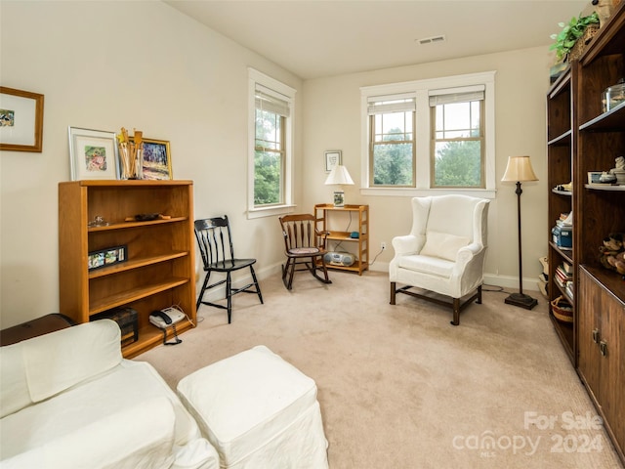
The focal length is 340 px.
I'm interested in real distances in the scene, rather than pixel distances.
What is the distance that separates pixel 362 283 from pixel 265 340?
69.5 inches

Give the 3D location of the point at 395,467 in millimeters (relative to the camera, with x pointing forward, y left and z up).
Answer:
(1449, -350, -988)

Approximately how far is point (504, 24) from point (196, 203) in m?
3.38

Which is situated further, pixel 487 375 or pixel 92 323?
pixel 487 375

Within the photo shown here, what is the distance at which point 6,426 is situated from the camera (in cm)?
112

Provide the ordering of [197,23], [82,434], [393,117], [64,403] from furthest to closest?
[393,117] > [197,23] > [64,403] > [82,434]

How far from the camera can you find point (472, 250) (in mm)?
2924

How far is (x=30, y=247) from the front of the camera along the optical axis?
2.08 meters

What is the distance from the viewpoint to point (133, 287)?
2643 mm

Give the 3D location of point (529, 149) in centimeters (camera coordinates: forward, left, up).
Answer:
(379, -241, 94)

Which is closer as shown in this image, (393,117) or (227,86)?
(227,86)

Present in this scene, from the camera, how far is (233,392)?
1.32 m

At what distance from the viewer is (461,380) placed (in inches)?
81.9

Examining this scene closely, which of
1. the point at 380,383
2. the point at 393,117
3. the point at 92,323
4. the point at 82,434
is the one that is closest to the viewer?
the point at 82,434

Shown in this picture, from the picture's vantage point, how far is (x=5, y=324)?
6.52 feet

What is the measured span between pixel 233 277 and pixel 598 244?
10.4 feet

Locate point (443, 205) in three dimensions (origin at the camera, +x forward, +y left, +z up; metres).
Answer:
(3.55, -1.36, 0.30)

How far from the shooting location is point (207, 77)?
3334mm

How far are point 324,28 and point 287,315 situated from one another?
2.77 m

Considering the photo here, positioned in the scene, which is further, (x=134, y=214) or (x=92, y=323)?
(x=134, y=214)

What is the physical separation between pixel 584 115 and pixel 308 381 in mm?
2115

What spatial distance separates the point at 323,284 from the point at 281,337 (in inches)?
56.7

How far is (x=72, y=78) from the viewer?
2.25 metres
